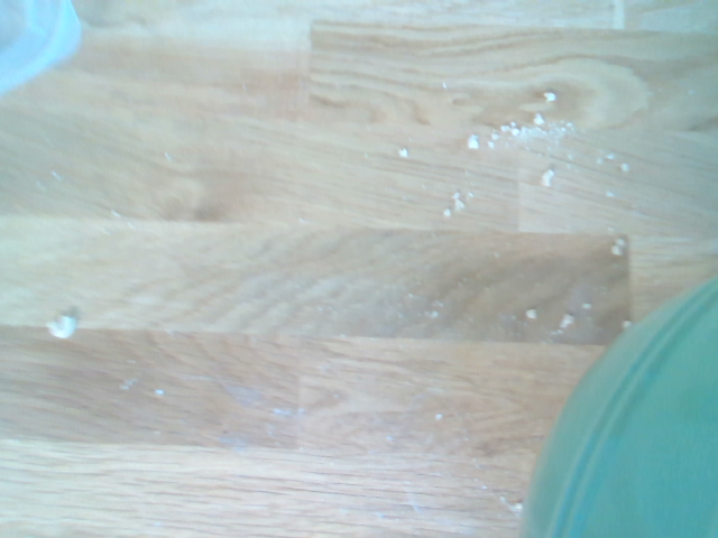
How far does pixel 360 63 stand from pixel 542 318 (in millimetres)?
142

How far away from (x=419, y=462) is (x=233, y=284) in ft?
0.365

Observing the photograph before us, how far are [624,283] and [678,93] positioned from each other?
9.0cm

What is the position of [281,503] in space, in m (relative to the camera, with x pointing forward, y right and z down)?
(0.289, -0.034, 0.102)

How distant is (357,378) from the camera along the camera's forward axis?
295mm

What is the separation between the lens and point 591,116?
0.308 m

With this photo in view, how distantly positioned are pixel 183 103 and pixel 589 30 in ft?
0.618

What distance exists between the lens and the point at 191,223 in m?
0.306

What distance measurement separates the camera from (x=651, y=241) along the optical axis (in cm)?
29.9

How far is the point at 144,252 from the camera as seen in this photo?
0.305m

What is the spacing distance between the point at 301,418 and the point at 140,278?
94mm

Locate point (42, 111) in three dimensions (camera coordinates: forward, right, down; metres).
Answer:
(0.314, -0.146, -0.070)

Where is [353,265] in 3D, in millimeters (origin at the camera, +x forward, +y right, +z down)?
(301, -3, 1)

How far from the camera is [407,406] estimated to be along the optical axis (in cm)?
29.2

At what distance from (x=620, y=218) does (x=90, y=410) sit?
246mm

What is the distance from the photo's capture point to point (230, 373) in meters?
0.297

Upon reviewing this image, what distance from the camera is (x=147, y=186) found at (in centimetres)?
30.8

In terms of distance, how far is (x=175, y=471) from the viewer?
0.961ft
